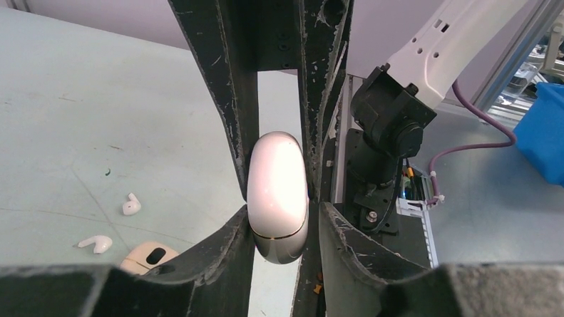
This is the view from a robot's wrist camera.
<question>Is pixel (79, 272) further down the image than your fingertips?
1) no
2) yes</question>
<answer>2)</answer>
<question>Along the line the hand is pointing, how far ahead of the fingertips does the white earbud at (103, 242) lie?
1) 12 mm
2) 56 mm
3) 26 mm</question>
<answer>2)</answer>
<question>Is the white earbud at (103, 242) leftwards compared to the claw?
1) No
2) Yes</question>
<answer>2)</answer>
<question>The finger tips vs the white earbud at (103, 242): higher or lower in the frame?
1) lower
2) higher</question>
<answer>2)</answer>
